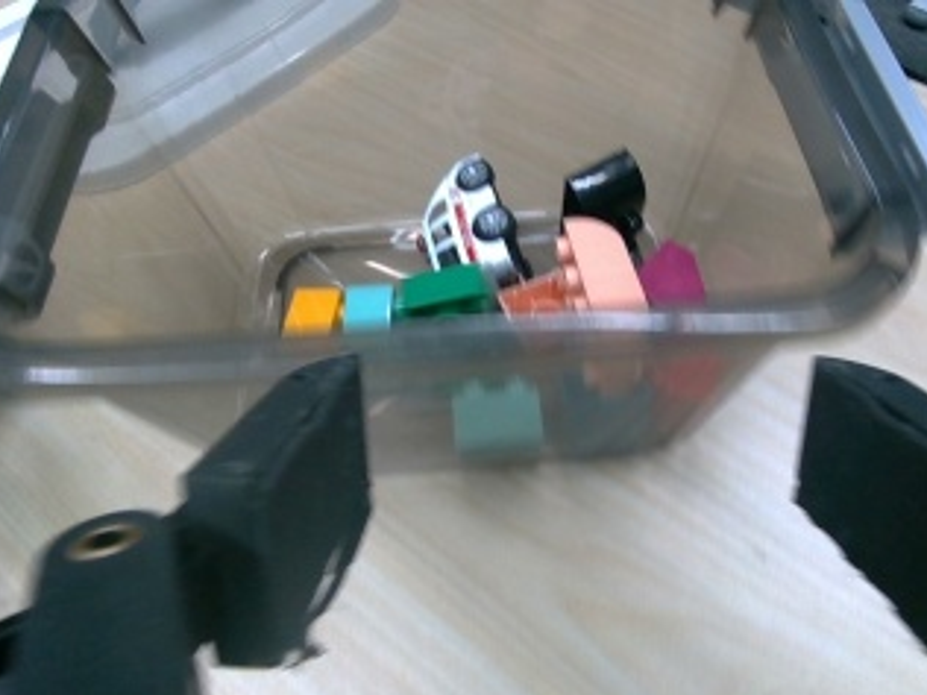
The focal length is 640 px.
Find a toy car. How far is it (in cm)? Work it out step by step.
Pixel: (470, 221)
Endpoints: (425, 251), (510, 211)
Size in pixels = sqrt((510 - 425)**2 + (251 - 211)**2) = 94 px
True size ~ 4.0 cm
Distance = focal length * true size / size in pixels = 640 * 4.0 / 94 = 27.2 cm
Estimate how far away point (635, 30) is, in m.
0.242
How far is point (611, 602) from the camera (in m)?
0.233
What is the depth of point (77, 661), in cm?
4.7
